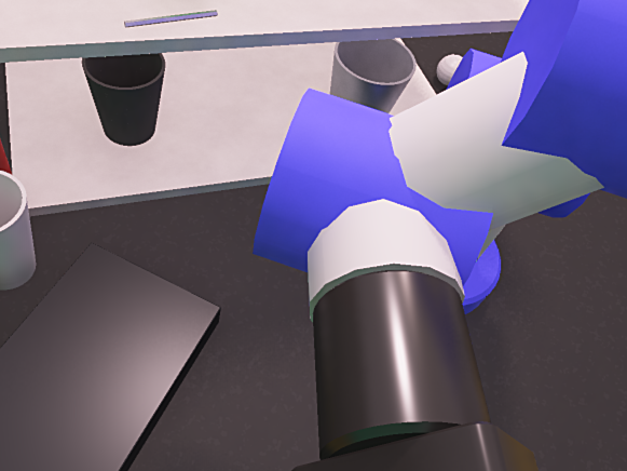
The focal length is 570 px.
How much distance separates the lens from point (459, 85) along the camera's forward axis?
0.290 m

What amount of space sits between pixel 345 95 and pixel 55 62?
1.102 ft

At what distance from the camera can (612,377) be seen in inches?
22.09

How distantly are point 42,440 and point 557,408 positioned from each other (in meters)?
0.434

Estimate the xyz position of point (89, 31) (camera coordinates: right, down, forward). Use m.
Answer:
(-0.166, -0.150, 0.412)

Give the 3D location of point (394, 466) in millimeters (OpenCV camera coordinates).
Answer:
(30, 85, 214)

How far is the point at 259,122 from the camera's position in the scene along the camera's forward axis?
2.126 feet

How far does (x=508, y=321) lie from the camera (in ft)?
1.884

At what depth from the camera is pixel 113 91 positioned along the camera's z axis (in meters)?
0.516

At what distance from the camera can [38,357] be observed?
0.429 metres

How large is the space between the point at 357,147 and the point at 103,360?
0.281 metres

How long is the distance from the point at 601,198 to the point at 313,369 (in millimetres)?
433

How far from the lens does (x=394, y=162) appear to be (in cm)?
28.2

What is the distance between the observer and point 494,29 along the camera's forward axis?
0.536m

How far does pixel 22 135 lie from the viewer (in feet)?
1.868

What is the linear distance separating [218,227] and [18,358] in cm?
21.9

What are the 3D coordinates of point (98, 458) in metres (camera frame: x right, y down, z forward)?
(-0.152, 0.158, 0.398)
